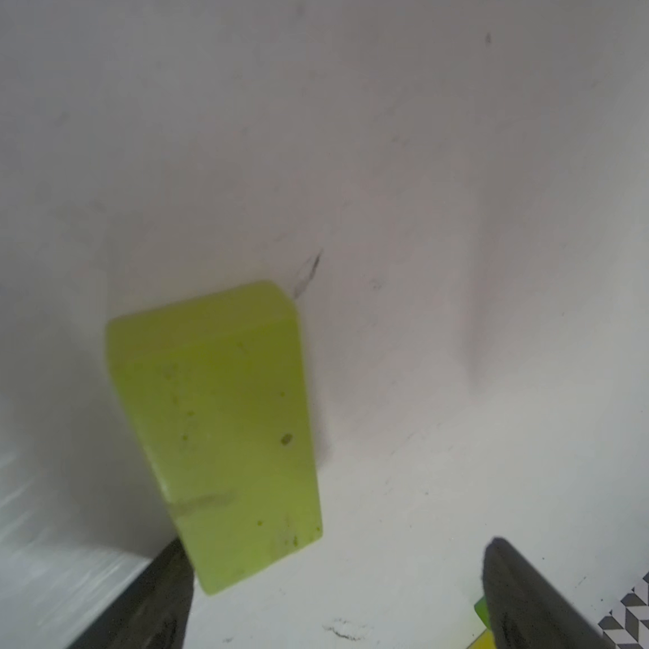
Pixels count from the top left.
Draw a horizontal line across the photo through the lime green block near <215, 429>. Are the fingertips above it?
no
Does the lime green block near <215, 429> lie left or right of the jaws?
left
